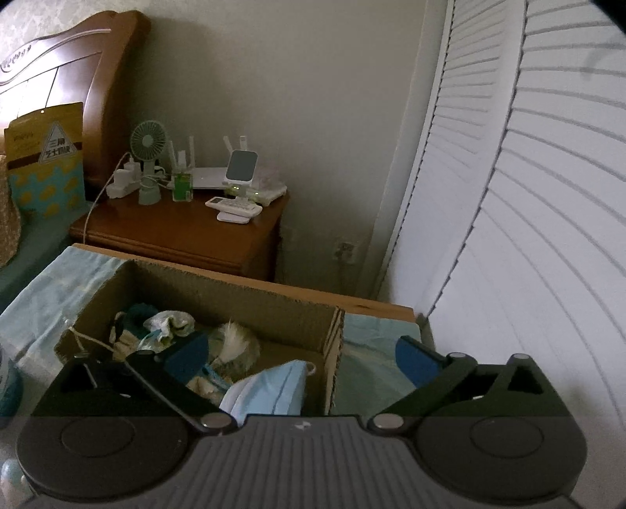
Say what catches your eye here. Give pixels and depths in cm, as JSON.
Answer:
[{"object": "open cardboard box", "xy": [235, 290], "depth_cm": 26.2}]

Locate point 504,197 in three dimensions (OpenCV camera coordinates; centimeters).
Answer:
(20.2, -7.3, 23.5)

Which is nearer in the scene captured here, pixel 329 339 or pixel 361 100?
pixel 329 339

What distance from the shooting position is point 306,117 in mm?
714

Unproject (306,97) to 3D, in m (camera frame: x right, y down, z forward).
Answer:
(0.008, -0.461, 0.685)

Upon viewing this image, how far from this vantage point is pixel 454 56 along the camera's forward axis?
442 mm

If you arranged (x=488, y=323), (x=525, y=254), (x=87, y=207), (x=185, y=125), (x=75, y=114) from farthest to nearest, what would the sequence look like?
(x=185, y=125) > (x=87, y=207) > (x=75, y=114) > (x=488, y=323) > (x=525, y=254)

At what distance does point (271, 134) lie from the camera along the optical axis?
75.2 centimetres

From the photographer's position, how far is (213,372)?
0.21 metres

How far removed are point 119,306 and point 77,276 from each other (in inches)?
6.25

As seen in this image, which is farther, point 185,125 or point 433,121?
point 185,125

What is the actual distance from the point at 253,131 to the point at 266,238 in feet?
1.07

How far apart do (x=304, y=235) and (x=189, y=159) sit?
434mm

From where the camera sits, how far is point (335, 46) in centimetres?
59.4

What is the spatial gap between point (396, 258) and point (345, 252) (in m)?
0.20

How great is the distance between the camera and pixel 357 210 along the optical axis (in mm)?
844

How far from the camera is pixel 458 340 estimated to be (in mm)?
282

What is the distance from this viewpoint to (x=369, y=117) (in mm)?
690
